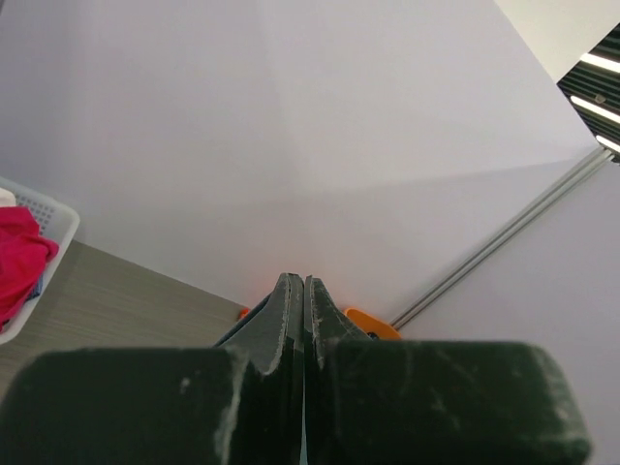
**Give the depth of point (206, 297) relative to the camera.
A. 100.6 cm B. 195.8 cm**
A

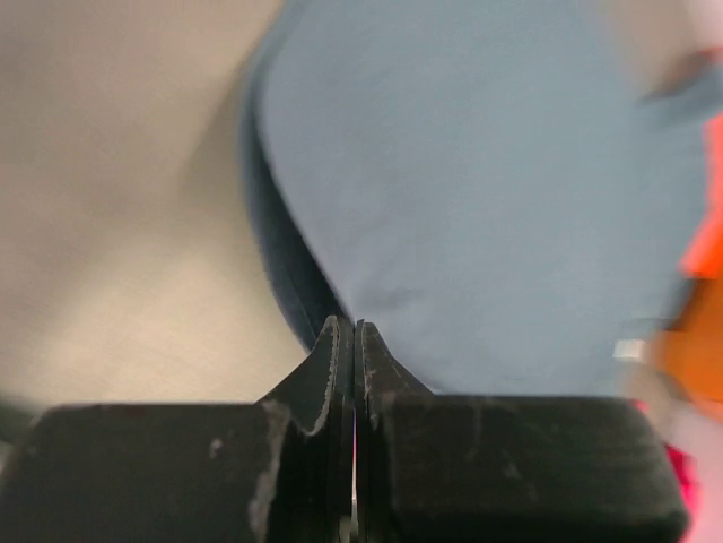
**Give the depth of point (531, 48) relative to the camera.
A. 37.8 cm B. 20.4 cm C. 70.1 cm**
A

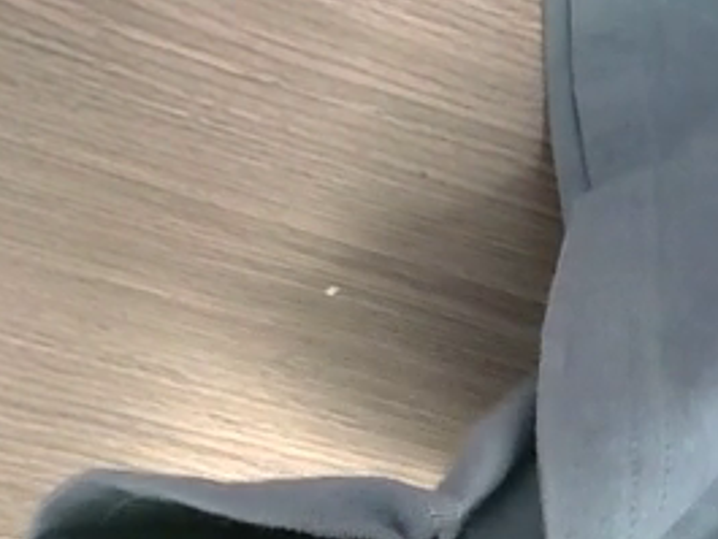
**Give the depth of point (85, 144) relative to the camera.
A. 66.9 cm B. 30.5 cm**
B

